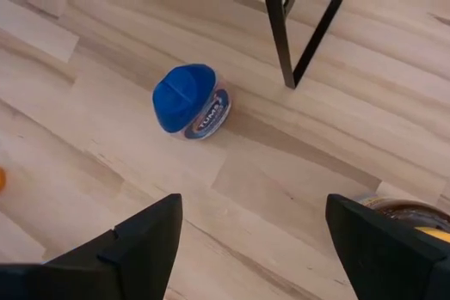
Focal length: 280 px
Q1. Pushing the black shelf leg seen at (280, 41) over toward the blue bottle seen at (188, 102): right or left, camera view?
A1. Left.

Q2. A mislabeled point sits on the black shelf leg seen at (280, 41) although it was supposed to mark the blue bottle seen at (188, 102). Is the mistake an offset to the left or right?
A2. Right.

Q3. Which of the black shelf leg seen at (280, 41) or the blue bottle seen at (188, 102) survives longer if the picture is cropped upward from its bottom?
A3. The black shelf leg.

Q4. If a level laser beam moves downward across the image from its top, which of the black shelf leg seen at (280, 41) or the blue bottle seen at (188, 102) does it cross first?
A4. The black shelf leg.

